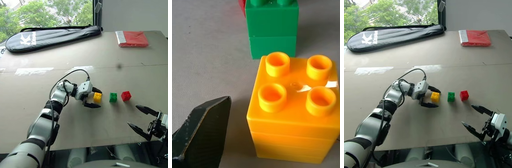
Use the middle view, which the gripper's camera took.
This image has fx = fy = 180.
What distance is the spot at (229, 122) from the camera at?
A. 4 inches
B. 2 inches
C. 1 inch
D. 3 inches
A. 4 inches
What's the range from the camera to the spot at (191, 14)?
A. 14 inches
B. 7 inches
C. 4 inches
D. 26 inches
B. 7 inches
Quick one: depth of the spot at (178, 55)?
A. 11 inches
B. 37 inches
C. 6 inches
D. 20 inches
C. 6 inches
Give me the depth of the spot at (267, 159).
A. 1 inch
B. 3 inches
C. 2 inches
B. 3 inches
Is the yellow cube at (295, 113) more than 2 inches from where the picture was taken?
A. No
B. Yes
B. Yes
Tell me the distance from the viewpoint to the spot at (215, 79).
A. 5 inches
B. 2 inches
A. 5 inches
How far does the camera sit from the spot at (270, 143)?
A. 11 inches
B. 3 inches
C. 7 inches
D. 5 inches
B. 3 inches
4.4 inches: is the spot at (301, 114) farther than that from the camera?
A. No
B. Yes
A. No
